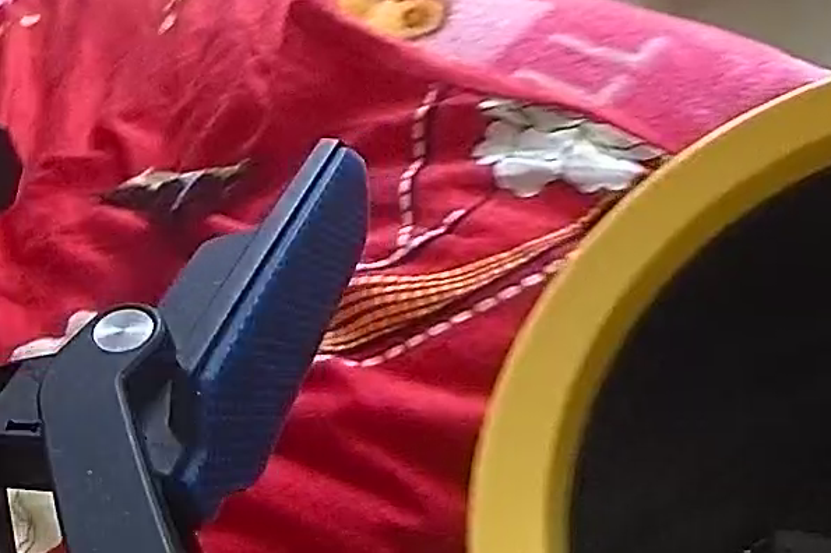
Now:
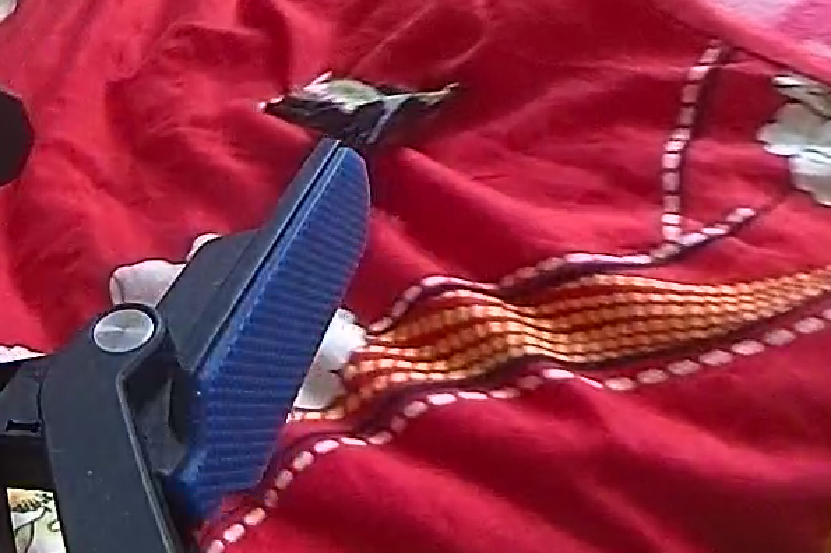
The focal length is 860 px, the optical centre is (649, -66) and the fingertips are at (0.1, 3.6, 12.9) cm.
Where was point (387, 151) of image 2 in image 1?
[196, 218]
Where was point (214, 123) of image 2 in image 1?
[77, 229]
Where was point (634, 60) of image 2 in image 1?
[376, 113]
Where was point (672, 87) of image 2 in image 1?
[404, 128]
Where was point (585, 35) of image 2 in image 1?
[339, 101]
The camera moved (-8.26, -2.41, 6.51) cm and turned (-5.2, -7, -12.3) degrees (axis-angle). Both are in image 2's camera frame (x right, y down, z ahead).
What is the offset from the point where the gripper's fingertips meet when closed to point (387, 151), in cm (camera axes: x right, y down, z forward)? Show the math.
Same point in image 1: (196, 218)
Lens distortion: too large to triangulate
Depth ≈ 29.1 cm
Right of the camera ≈ -9.4 cm
Down from the camera ≈ 7.8 cm
Offset = (right, down, depth) − fingertips = (-9.4, 7.8, 29.1) − (0.1, 3.6, 12.9) = (-9.5, 4.2, 16.2) cm
Would the fingertips close on that exact spot? no
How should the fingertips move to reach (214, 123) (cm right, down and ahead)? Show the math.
Same point in image 1: (77, 229)
Lens distortion: too large to triangulate
Depth ≈ 32.0 cm
Right of the camera ≈ -18.2 cm
Down from the camera ≈ 7.9 cm
Offset = (right, down, depth) − fingertips = (-18.2, 7.9, 32.0) − (0.1, 3.6, 12.9) = (-18.3, 4.3, 19.1) cm
Would the fingertips close on that exact spot? no
